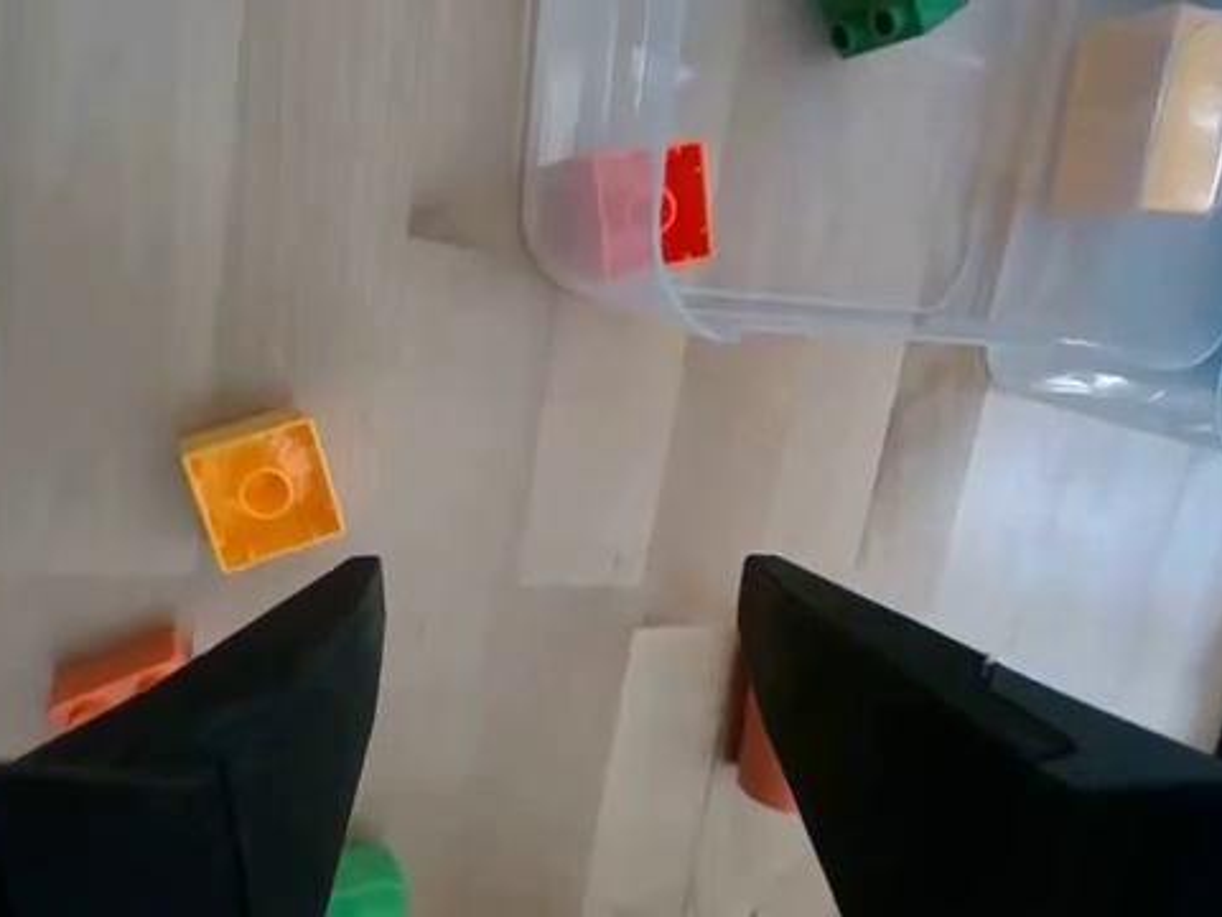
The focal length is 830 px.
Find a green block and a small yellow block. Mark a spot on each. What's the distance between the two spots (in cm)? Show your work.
Green block: at (362, 864), depth ≈ 24.5 cm
Small yellow block: at (255, 459), depth ≈ 20.1 cm
Difference in the image plane ≈ 12.2 cm
Depth difference = 24.5 − 20.1 = 4.4 cm
Straight-line distance = √(difference in the image plane² + depth difference²) = √(12.2² + 4.4²) = 13.0 cm
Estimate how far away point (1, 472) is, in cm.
19.9
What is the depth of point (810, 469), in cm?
29.3
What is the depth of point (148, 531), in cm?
21.5
